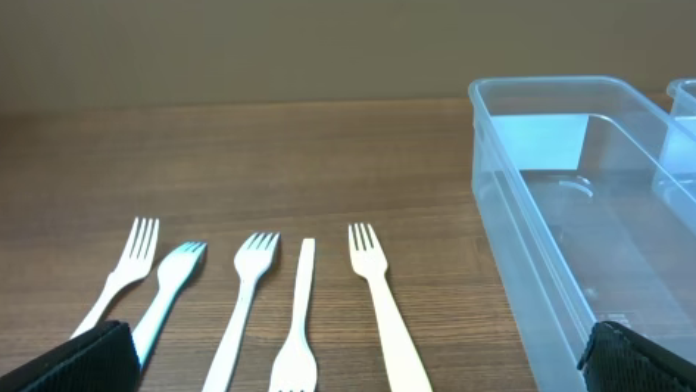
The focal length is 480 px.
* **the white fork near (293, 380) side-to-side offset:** 0.04 m to the left
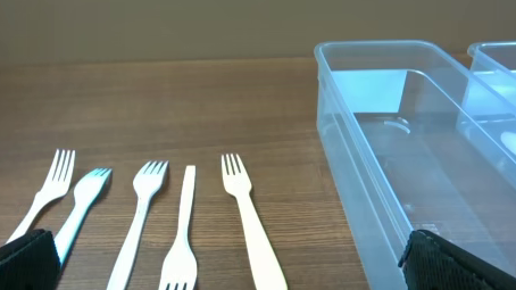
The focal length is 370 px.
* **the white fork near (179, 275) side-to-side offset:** 0.04 m to the left
